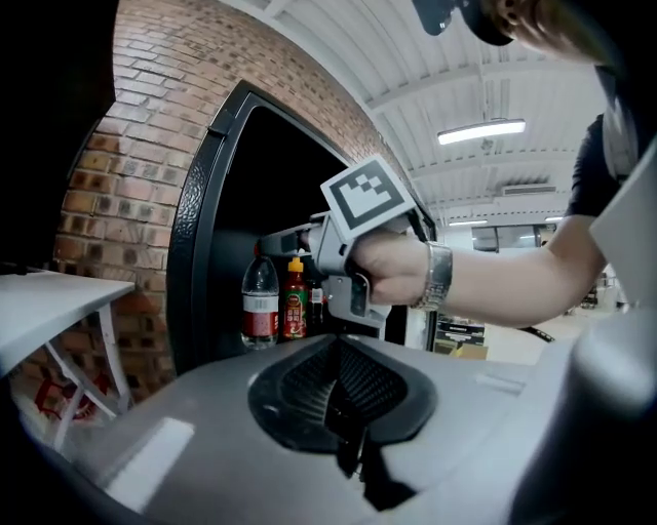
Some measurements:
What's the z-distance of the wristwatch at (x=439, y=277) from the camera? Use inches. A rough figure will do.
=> Around 5in.
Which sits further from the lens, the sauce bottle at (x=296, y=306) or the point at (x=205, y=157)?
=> The sauce bottle at (x=296, y=306), it's more distant.
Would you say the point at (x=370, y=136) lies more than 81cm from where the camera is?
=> Yes.
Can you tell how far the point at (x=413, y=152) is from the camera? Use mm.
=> The camera is 2169mm from the point at (x=413, y=152).
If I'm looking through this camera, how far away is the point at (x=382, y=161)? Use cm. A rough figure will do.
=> Roughly 12cm.
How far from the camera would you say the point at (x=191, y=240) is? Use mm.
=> 100mm from the camera.
